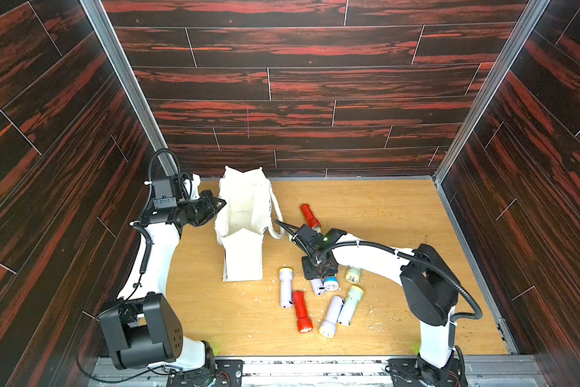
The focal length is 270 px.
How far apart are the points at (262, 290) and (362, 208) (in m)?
0.51
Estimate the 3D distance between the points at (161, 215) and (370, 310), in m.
0.67
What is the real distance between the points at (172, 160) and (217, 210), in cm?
58.5
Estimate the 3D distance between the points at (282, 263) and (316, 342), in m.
0.27
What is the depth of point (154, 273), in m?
0.47
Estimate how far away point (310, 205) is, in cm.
112.1
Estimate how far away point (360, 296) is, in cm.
86.2
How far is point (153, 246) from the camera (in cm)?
51.5
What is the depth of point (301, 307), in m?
0.84
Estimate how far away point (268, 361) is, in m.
0.78
